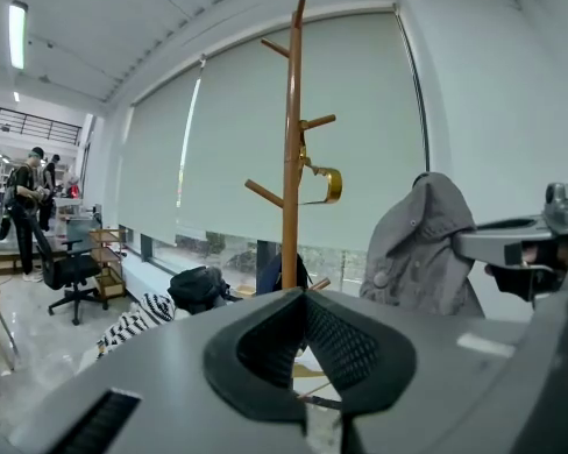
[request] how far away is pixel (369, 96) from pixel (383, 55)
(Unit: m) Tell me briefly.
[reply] Around 0.341 metres.
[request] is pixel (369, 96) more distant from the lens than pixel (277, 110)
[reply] no
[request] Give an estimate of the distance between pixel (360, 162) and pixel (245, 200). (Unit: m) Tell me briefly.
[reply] 0.733 metres
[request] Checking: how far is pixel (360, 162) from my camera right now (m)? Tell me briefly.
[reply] It's roughly 0.812 metres from the lens.
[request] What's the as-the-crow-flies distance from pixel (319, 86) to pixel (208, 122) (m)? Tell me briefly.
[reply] Straight line: 0.926 metres.
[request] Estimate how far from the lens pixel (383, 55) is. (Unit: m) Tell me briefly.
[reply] Its depth is about 0.664 metres.
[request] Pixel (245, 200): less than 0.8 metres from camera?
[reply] no
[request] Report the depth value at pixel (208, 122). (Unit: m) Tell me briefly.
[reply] Close to 1.239 metres.
